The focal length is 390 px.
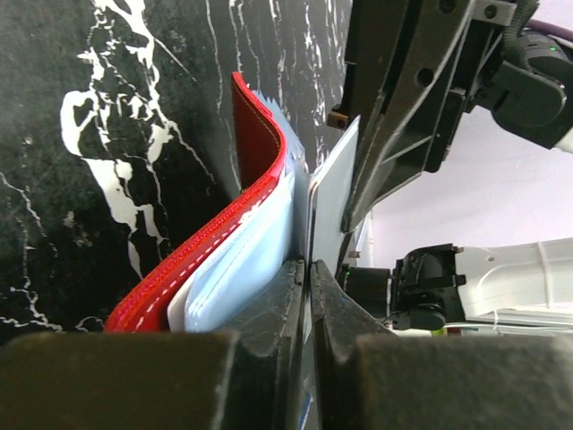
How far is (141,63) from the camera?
0.501 ft

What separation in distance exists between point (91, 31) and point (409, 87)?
13.2 centimetres

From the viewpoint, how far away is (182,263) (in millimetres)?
93

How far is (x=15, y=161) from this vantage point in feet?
0.353

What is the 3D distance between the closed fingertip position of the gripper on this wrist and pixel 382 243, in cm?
64.6

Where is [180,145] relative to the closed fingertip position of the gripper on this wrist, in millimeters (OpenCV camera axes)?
(-55, -50, 28)

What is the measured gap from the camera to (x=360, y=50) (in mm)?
189

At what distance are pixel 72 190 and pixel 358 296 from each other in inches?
14.84

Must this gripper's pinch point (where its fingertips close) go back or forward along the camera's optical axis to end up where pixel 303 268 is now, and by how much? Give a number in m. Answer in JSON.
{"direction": "back", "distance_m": 0.019}

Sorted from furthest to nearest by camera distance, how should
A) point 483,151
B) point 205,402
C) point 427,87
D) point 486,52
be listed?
point 483,151 → point 486,52 → point 427,87 → point 205,402

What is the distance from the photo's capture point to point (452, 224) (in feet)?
2.277

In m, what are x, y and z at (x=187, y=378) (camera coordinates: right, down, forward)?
(-0.008, 0.013, 0.032)

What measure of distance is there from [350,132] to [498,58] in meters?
0.159

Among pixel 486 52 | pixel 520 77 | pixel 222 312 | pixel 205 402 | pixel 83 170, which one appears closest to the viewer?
pixel 205 402

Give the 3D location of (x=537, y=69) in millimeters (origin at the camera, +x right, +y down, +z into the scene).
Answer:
(164, -95, 240)

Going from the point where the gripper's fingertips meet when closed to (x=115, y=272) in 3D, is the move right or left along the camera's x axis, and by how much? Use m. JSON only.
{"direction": "left", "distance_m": 0.068}

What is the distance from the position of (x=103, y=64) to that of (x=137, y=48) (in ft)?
0.067

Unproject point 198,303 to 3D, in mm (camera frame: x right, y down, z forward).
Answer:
(-21, 21, 94)

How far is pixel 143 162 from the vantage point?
0.507 feet

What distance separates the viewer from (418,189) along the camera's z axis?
0.687 meters

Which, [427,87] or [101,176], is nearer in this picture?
[101,176]

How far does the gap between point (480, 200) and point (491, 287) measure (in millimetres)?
313

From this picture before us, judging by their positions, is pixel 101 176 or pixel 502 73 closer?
pixel 101 176

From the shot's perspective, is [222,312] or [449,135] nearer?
[222,312]

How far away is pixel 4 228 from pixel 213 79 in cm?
12.7

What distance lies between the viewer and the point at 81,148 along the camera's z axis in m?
0.128

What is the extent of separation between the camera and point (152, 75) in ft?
0.520
